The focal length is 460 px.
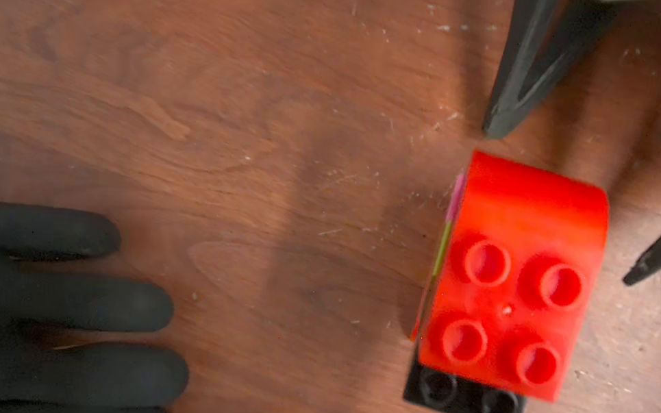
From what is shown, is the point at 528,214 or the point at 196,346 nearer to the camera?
the point at 528,214

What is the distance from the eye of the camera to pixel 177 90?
8.65 inches

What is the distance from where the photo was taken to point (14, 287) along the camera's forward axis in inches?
8.06

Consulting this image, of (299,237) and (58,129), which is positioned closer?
(299,237)

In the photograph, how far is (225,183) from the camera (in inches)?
8.39

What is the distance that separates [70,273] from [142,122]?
66mm

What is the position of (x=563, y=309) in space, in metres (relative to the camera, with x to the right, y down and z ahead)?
(0.047, 0.019, 0.085)

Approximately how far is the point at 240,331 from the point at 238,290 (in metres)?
0.017

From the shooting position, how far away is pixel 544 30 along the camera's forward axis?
0.149 metres

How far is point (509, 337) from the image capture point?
0.089 meters

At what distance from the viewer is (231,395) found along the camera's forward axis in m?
0.207

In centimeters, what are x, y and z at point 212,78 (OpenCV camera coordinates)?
(-4.7, -4.9, 21.7)

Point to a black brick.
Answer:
[463, 402]

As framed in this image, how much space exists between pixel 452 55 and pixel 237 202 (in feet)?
0.355

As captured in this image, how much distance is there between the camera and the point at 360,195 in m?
0.200

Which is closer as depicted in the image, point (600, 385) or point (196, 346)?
point (600, 385)

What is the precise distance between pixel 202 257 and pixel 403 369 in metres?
0.099

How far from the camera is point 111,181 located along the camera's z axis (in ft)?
0.732
